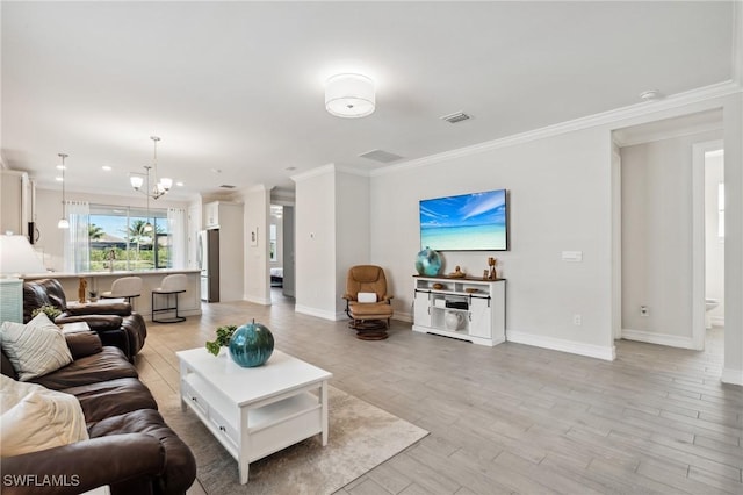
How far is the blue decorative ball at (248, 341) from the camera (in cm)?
233.2
